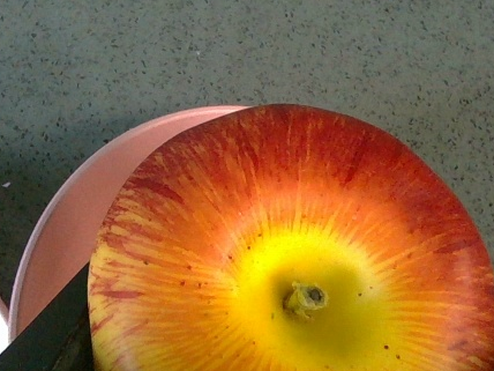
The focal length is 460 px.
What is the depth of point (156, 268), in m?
0.067
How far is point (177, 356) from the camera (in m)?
0.064
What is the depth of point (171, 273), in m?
0.067
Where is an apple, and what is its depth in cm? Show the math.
Pixel: (290, 273)
Endpoints: (90, 264), (491, 264)
Size in the image = 491 − 90 = 401 px
Actual size ≈ 6.2 cm
Depth = focal length × actual size ÷ size in the image = 460 × 6.2 ÷ 401 = 7.1 cm
